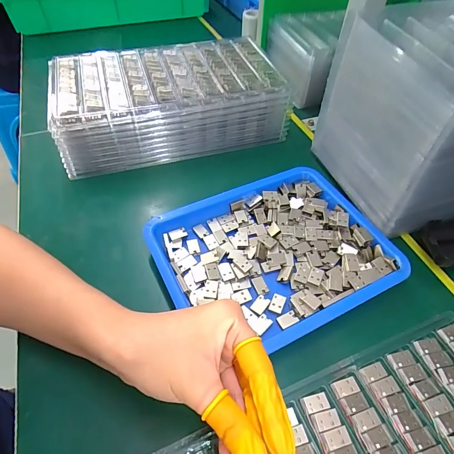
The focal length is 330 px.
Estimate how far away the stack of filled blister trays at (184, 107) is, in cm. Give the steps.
Opposite edges: (46, 124), (287, 82)
True span ≈ 33.6 cm
Span in the image = √((287 − 46)² + (124 − 82)²) = 245 px
Distance from the camera = focal length × true span ÷ span in the image = 330 × 33.6 ÷ 245 = 45.3 cm
